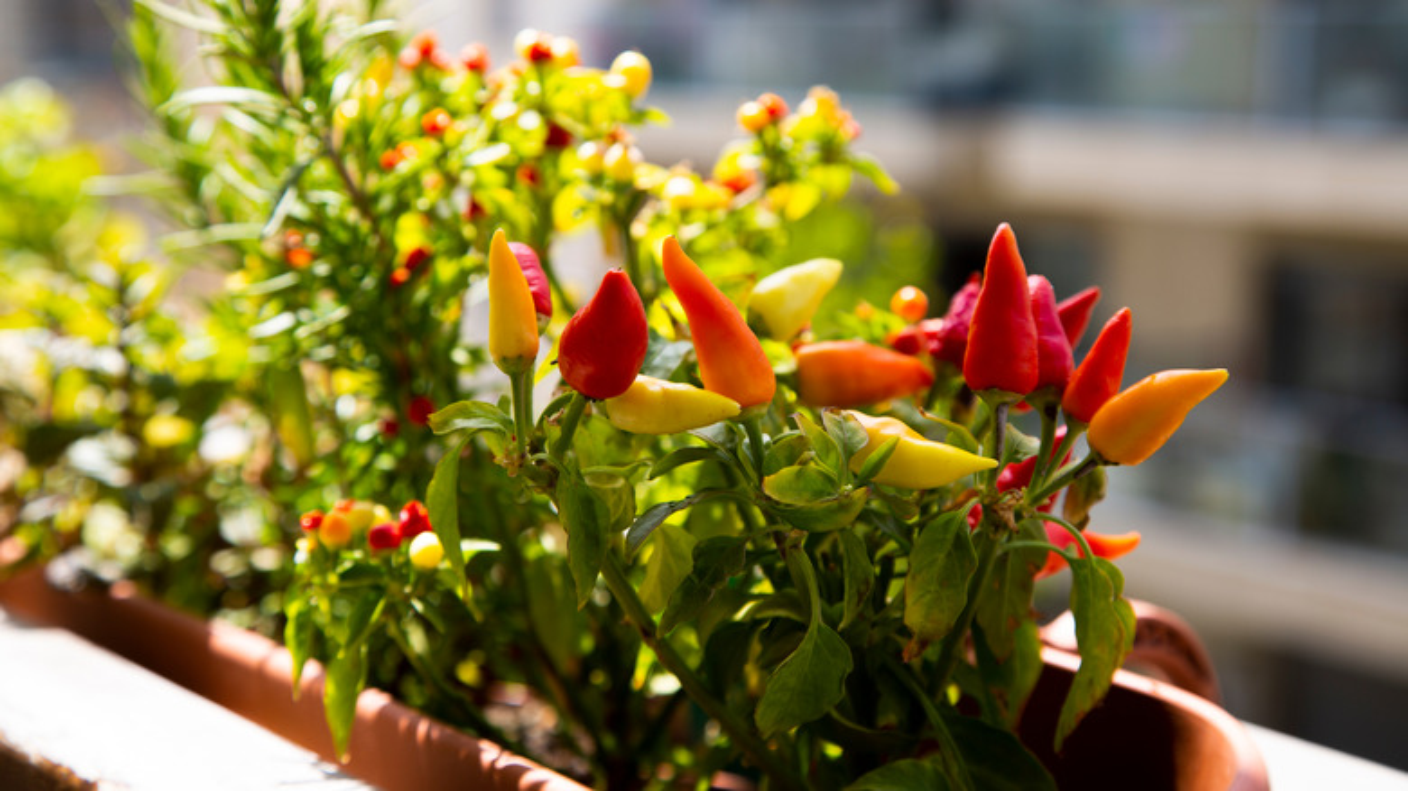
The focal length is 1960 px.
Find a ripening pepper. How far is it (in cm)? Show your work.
Position in the image: (719, 333)
Opposite edges: (665, 237), (760, 403)
Apparent span = sqrt((760 - 665)**2 + (403 - 237)**2) = 191 px
Actual span ~ 4.4 cm
Distance = focal length * actual span / apparent span = 1960 * 4.4 / 191 = 45.2 cm
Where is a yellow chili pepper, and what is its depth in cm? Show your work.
Position in the image: (914, 455)
Opposite edges: (847, 412), (991, 468)
Apparent span = sqrt((991 - 847)**2 + (468 - 412)**2) = 155 px
Actual span ~ 3.5 cm
Distance = focal length * actual span / apparent span = 1960 * 3.5 / 155 = 44.3 cm
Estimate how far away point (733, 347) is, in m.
0.45
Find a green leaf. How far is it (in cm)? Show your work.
Position in the image: (1094, 638)
Opposite edges: (1058, 750), (1107, 560)
Apparent span = sqrt((1107 - 1058)**2 + (750 - 560)**2) = 196 px
Actual span ~ 4.5 cm
Distance = focal length * actual span / apparent span = 1960 * 4.5 / 196 = 45.0 cm
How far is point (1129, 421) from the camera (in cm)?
44.8
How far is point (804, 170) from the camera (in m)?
0.62
